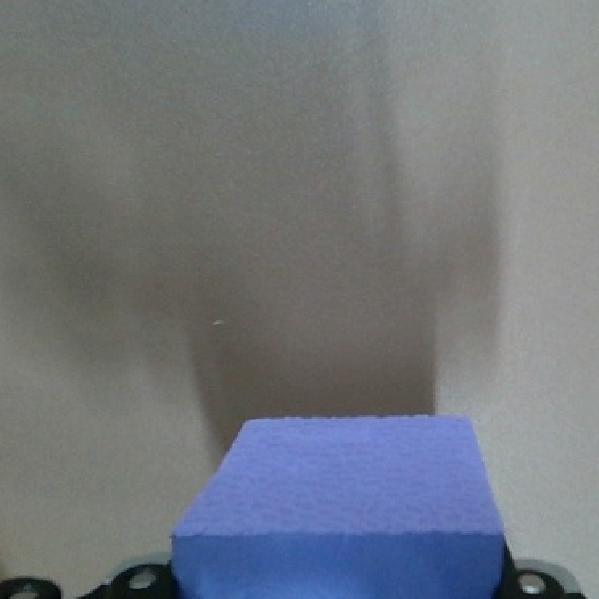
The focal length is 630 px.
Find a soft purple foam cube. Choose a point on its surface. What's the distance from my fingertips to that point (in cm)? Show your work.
Where the fingertips would meet: pixel (353, 545), depth: about 16.4 cm
Soft purple foam cube: pixel (340, 545), depth: about 11.5 cm
Ahead = object depth - fingertip depth = 11.5 - 16.4 = -4.9 cm
Right of the fingertips: about 0.1 cm
Down from the fingertips: about -1.9 cm
Distance = sqrt(ahead^2 + right^2 + down^2) = sqrt((-4.9)^2 + 0.1^2 + (-1.9)^2) = 5.3 cm
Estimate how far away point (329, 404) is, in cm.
19.2
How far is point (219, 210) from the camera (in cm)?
17.7
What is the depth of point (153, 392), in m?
0.187
